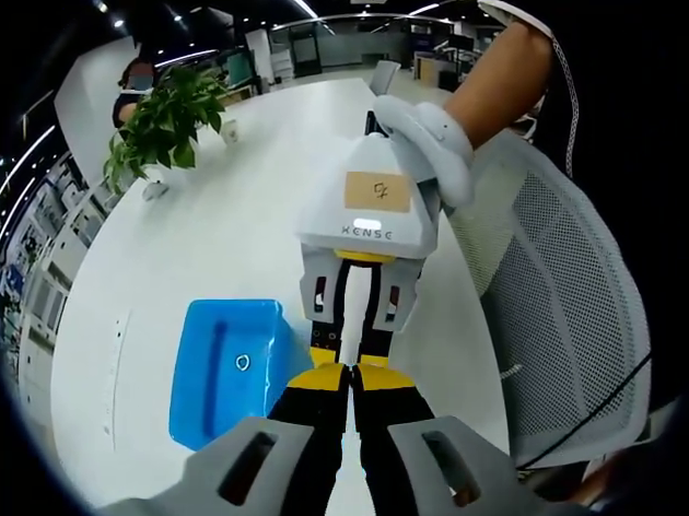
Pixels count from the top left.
Does the camera see the point at (514, 372) at a greater distance than the point at (277, 189)?
[1] No [2] Yes
1
Does the camera see the point at (272, 279) at a greater distance than the point at (419, 215)?
[1] No [2] Yes
2
Does the camera see the point at (380, 83) at a greater distance than the point at (167, 289)?
[1] No [2] Yes
2
What's the distance from my viewpoint to the point at (455, 312)?
[1] 0.24 metres [2] 0.07 metres [3] 0.04 metres [4] 0.13 metres
1
What's the spatial distance between the point at (167, 289) and the point at (272, 279)?
[1] 0.21 metres [2] 0.43 metres
1
